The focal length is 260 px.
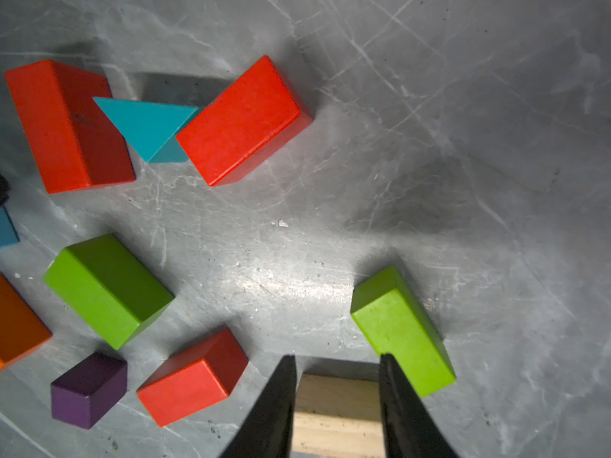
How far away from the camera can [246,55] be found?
14.5 centimetres

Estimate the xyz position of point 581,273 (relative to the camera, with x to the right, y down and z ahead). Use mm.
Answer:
(158, 24, 134)

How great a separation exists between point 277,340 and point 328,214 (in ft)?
0.304

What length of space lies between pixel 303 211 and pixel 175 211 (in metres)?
0.086

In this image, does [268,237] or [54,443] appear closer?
[268,237]

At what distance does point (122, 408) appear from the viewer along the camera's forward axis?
0.745 feet

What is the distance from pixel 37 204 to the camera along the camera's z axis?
19.6 centimetres

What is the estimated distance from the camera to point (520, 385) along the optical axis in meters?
0.156

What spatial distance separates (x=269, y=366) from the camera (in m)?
0.190

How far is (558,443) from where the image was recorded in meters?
0.159

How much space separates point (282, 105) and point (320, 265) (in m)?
0.090

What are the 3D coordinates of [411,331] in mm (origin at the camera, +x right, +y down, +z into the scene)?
(57, 51, 133)

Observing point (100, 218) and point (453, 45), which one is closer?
point (453, 45)

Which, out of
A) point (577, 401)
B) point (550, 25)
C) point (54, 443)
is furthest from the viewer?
point (54, 443)

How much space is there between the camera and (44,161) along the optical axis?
150 mm

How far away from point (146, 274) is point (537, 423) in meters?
0.280

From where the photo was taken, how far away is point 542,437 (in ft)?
0.528

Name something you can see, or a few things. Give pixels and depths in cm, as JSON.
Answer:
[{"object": "teal triangle", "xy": [146, 126], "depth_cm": 13.4}]
